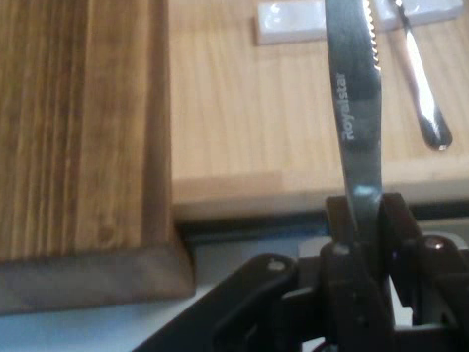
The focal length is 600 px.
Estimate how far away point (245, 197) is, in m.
0.355
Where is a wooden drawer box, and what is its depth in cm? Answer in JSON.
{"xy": [254, 139], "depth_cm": 46.9}
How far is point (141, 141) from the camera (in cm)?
34.2
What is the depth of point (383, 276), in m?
0.166
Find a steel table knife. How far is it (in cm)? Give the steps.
Pixel: (353, 65)
Opposite edges: (330, 78), (379, 73)
Size in the image = sqrt((379 - 330)^2 + (78 - 73)^2) = 49 px
Real size ≈ 1.4 cm
Distance from the camera = focal length * real size / size in the image = 600 * 1.4 / 49 = 17.1 cm
